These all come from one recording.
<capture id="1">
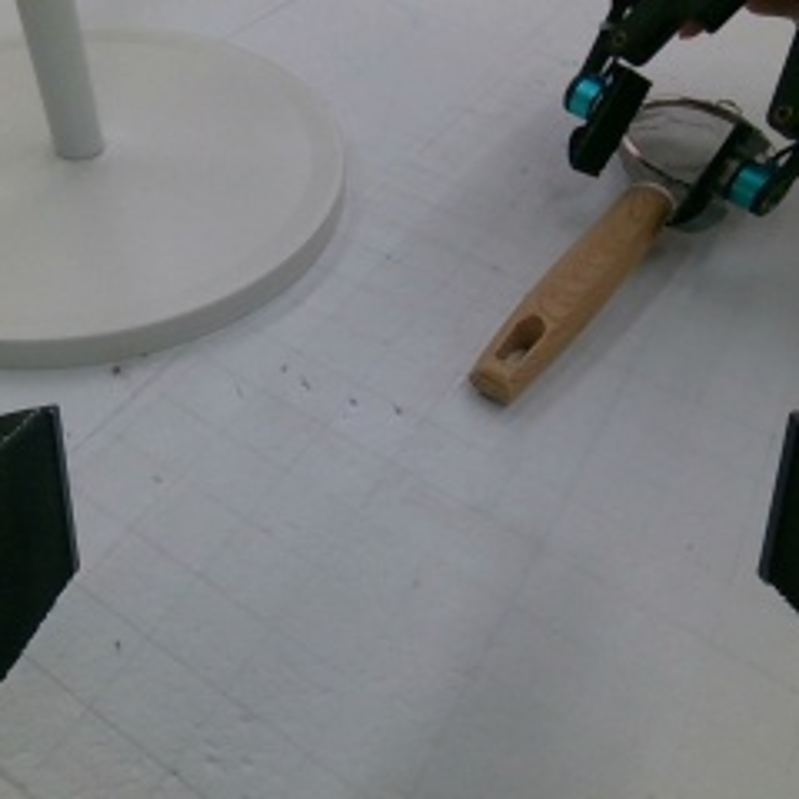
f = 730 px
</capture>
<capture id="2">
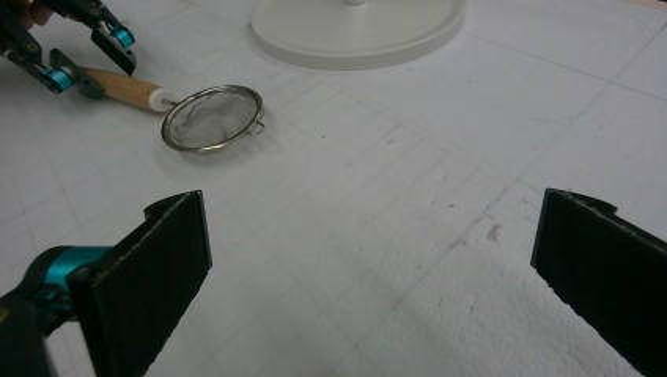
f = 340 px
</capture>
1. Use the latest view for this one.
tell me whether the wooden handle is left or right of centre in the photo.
left
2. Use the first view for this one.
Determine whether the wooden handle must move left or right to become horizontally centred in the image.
left
